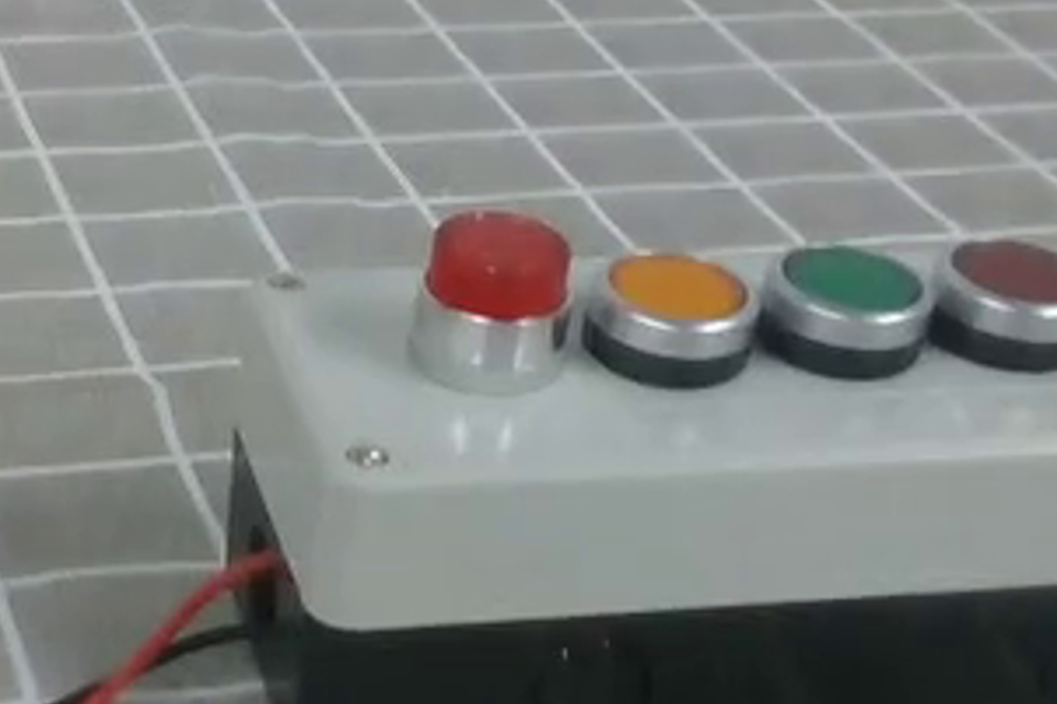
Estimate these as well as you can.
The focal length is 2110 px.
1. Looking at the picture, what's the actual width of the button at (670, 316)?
2.8 cm.
